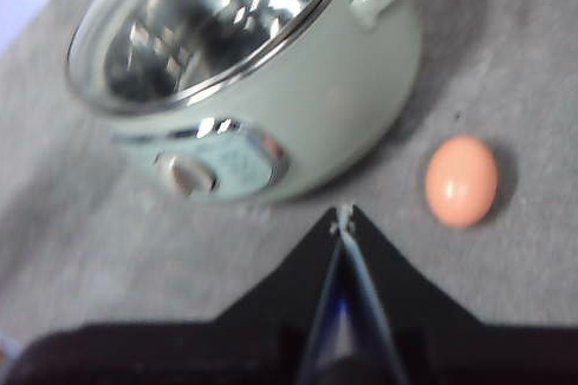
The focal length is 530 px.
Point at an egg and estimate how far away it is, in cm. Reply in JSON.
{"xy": [463, 180], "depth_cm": 31.6}
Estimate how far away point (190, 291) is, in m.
0.399
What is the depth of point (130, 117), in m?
0.322
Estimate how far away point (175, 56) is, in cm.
47.8
